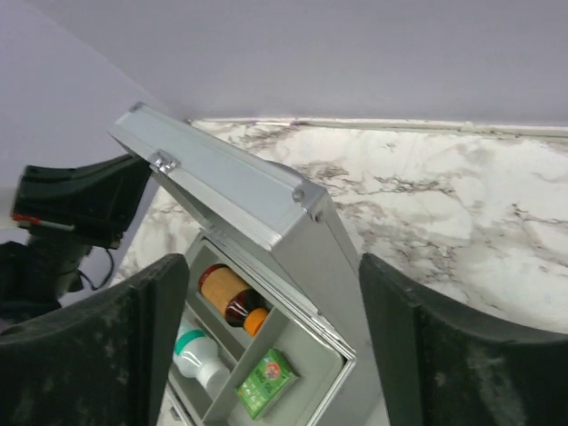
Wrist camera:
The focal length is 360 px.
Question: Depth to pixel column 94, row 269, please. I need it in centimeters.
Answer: 74.4 centimeters

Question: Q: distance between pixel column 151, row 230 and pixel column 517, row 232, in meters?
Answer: 0.623 meters

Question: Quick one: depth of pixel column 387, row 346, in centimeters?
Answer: 10.7 centimeters

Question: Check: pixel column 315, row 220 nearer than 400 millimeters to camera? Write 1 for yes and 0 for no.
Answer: 1

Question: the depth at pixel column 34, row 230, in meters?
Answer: 0.327 meters

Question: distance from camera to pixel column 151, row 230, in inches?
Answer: 28.4 inches

